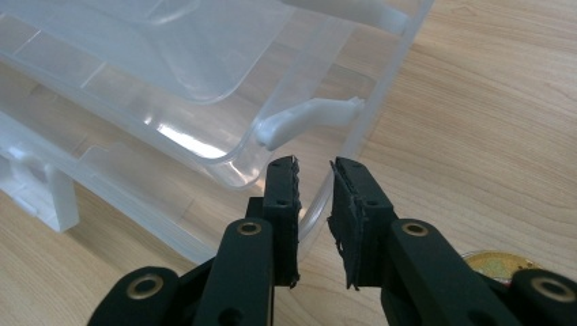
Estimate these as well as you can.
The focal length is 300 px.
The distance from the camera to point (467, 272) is 5.7 cm.
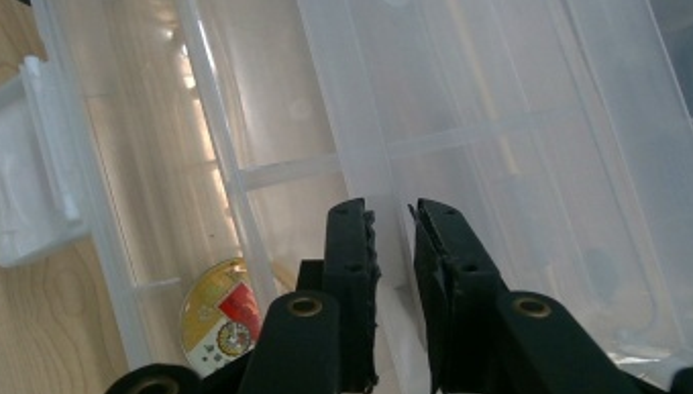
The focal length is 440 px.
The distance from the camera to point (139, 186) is 25.3 cm.
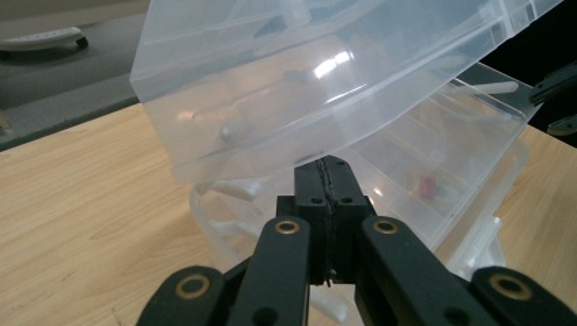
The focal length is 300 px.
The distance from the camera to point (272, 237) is 6.9 cm.
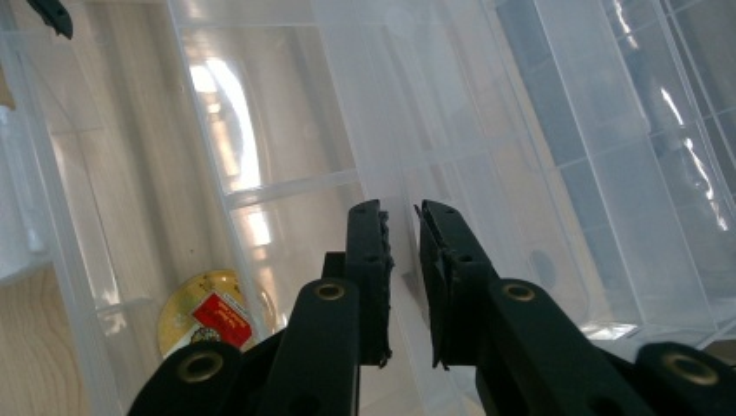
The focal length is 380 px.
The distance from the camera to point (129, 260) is 24.0 cm.
